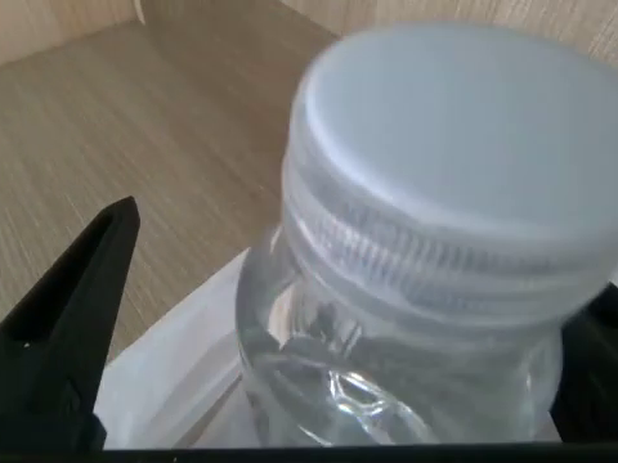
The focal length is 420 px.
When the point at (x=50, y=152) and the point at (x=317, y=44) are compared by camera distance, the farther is the point at (x=317, y=44).
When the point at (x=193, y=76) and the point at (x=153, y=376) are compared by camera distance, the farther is the point at (x=193, y=76).
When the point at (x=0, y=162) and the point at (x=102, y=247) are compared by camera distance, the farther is the point at (x=0, y=162).
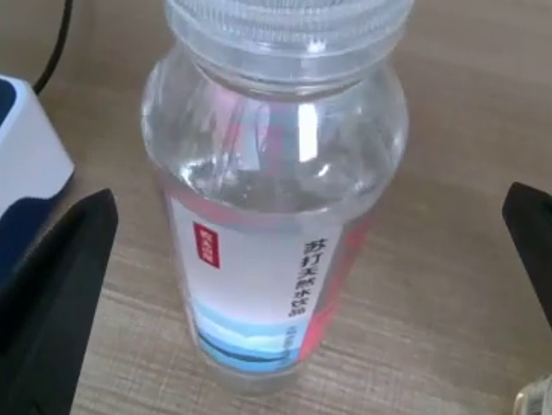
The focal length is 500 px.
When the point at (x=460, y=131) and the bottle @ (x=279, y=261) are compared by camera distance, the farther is the point at (x=460, y=131).
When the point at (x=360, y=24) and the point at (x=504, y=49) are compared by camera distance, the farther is the point at (x=504, y=49).
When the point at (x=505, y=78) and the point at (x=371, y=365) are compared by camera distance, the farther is the point at (x=505, y=78).
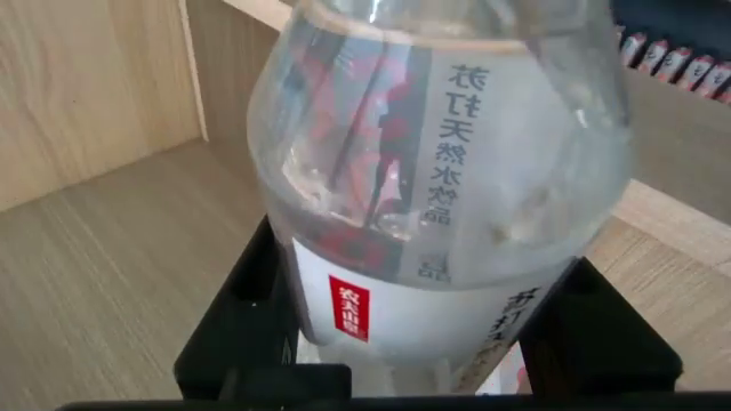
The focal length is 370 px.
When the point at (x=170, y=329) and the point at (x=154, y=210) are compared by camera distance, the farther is the point at (x=154, y=210).
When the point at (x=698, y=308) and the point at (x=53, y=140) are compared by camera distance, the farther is the point at (x=53, y=140).
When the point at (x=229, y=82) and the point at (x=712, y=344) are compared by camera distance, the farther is the point at (x=229, y=82).
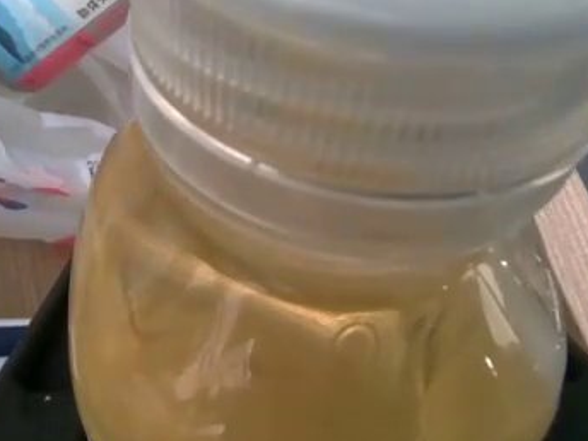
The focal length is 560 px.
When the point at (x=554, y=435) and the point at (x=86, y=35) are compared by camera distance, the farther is the point at (x=86, y=35).
